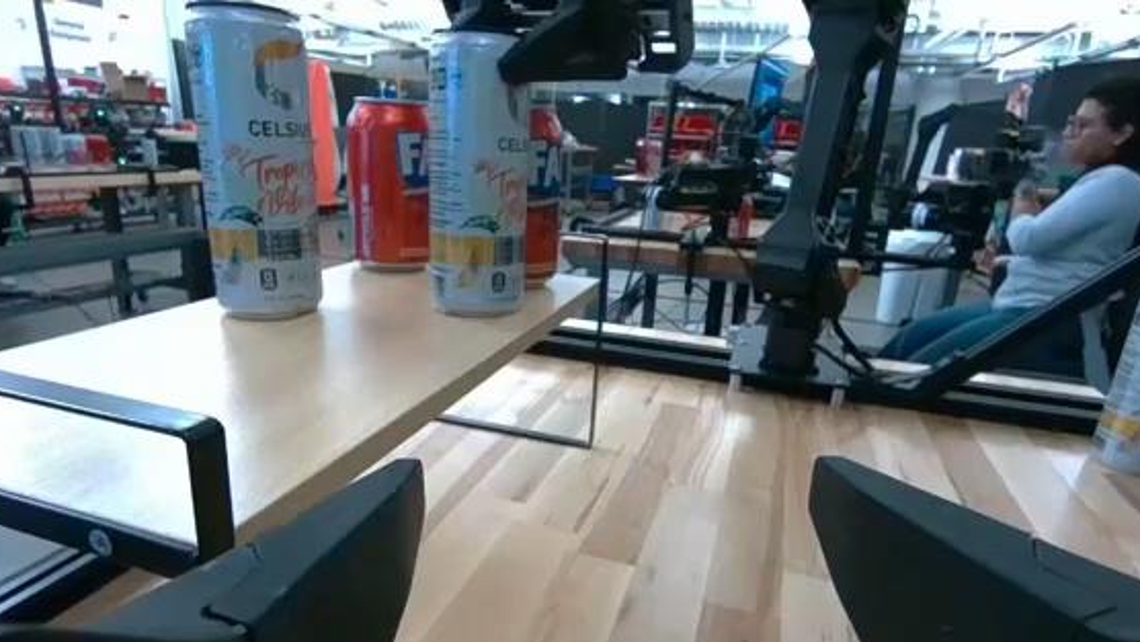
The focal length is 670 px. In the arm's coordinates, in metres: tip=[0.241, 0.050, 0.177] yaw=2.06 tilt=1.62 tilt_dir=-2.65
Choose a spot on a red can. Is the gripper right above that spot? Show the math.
Red can: pixel (388, 122)
Where the gripper would land: below the picture
Gap right in the picture ≈ -0.136 m
Gap up in the picture ≈ 0.391 m
Picture right, in the arm's axes = (cos(yaw), sin(yaw)) = (cos(2.06), sin(2.06)) = (-0.470, 0.883)
Picture up, in the arm's axes = (-sin(yaw), cos(yaw)) = (-0.883, -0.470)
Move = gap right × picture right + gap up × picture up = -0.136 × (-0.470, 0.883) + 0.391 × (-0.883, -0.470) = (-0.281, -0.304) m
New position = tip + move = (0.241, 0.050) + (-0.281, -0.304) = (-0.040, -0.254) m
Length of the move = √((-0.281)² + (-0.304)²) = 0.414 m
Lined up (within 0.02 m)? 0.414 ≥ 0.02, so no
